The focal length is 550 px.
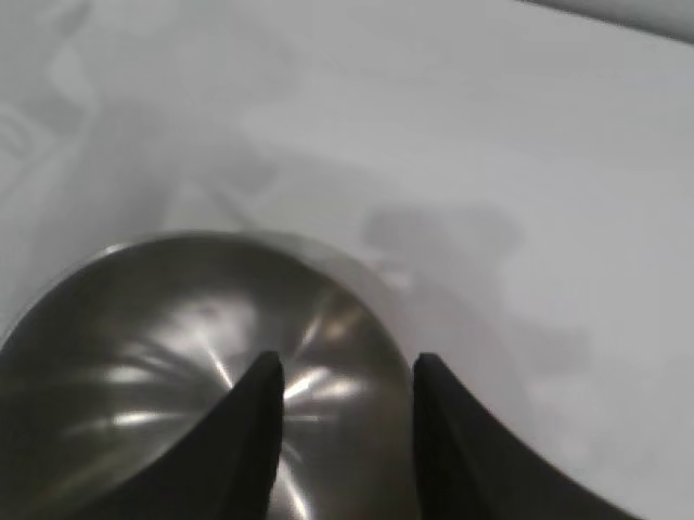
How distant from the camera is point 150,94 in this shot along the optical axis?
30.8 centimetres

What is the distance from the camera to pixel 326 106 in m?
0.298

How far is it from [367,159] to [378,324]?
0.088m

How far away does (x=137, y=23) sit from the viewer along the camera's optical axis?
30.7cm

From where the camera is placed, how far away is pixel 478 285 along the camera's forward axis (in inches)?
11.55

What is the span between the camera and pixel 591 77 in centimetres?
28.2

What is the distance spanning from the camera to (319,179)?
0.986ft

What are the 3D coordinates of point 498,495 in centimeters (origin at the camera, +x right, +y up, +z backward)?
(1.9, -3.1, -7.1)

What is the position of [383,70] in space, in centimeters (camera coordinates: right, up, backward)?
(1.7, 9.4, -29.4)

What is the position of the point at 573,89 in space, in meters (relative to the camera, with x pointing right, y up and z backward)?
(0.112, 0.080, -0.284)

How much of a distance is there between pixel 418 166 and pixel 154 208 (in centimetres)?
14.7

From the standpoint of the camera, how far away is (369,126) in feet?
0.971

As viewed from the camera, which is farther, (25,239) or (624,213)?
(25,239)

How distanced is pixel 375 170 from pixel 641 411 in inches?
7.26

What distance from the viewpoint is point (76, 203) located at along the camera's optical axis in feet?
1.038

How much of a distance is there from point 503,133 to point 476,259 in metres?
0.066

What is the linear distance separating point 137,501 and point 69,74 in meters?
0.305

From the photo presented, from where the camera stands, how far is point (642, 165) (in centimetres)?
28.1

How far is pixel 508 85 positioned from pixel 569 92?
0.101ft
